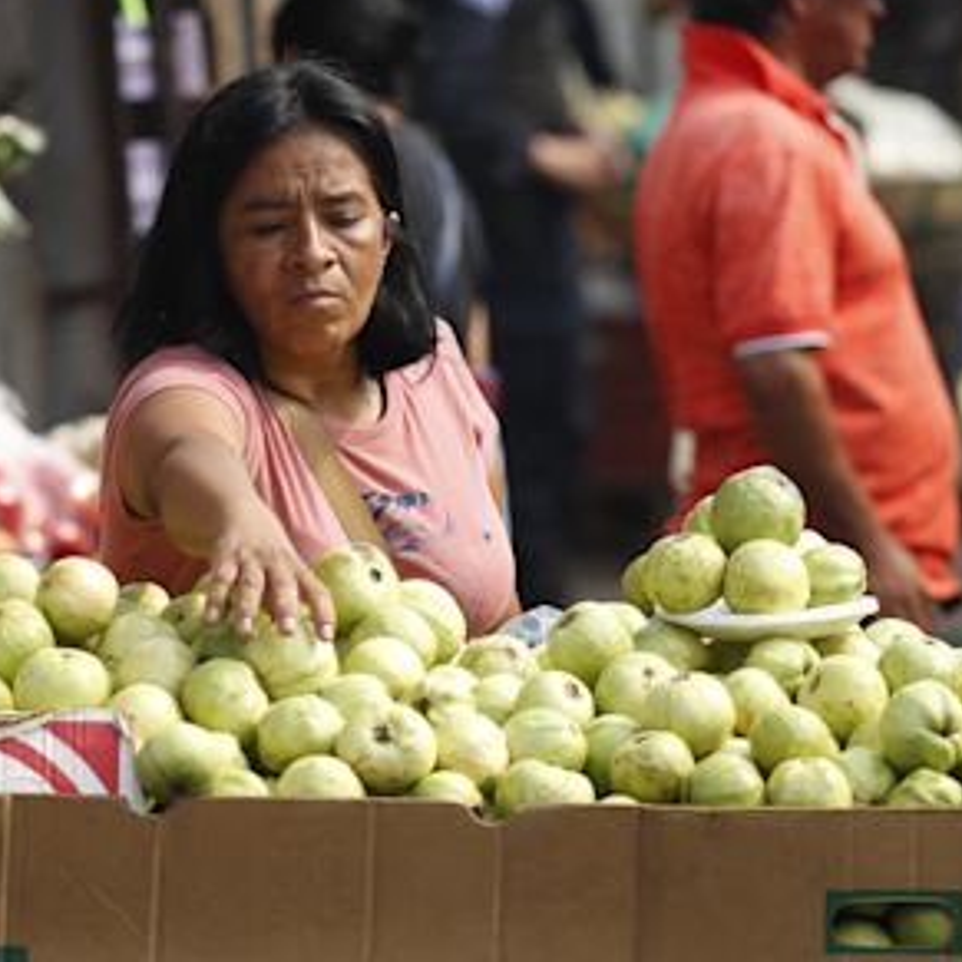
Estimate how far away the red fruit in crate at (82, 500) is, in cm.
1439.8
